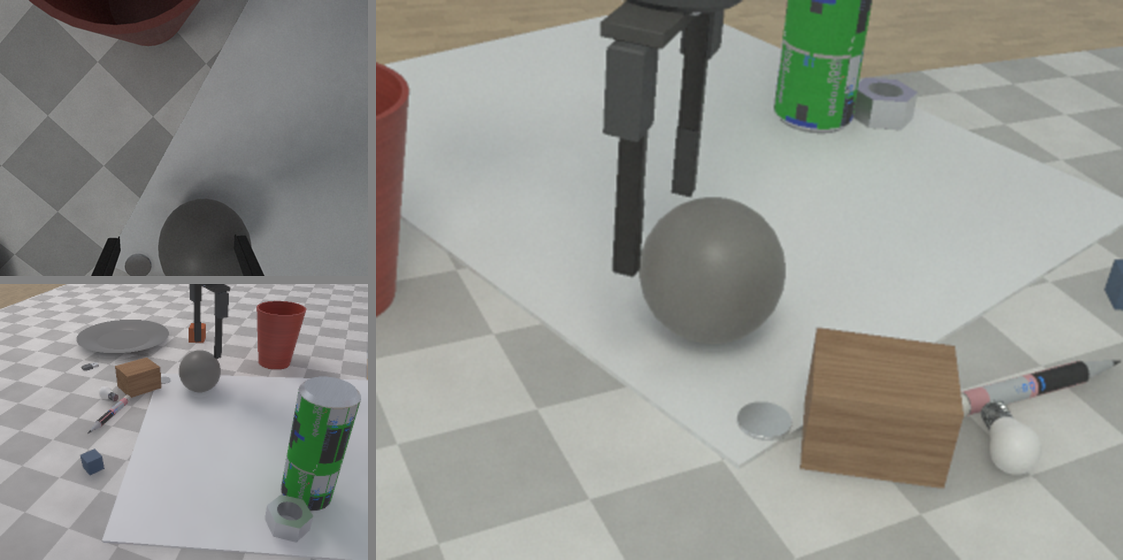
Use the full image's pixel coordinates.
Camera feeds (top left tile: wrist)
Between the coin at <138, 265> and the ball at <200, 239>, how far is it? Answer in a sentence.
In the real scene, the ball at <200, 239> and the coin at <138, 265> are separated by 9.7 cm, point to point.
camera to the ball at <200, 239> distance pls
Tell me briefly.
The depth of the ball at <200, 239> is 14.6 cm.
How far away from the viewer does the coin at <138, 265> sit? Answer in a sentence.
The distance between the lens and the coin at <138, 265> is 21.3 cm.
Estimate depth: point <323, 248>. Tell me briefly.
The distance from the camera to point <323, 248> is 21.8 cm.
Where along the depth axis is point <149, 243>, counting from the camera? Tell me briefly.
The z-distance from the camera to point <149, 243> is 21.1 cm.
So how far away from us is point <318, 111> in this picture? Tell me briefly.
The distance between the lens and point <318, 111> is 19.2 cm.
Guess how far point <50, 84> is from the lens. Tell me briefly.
In camera coordinates, point <50, 84> has a depth of 18.3 cm.
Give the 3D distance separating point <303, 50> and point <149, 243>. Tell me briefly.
Going straight from point <303, 50> to point <149, 243> covers 20.1 cm.
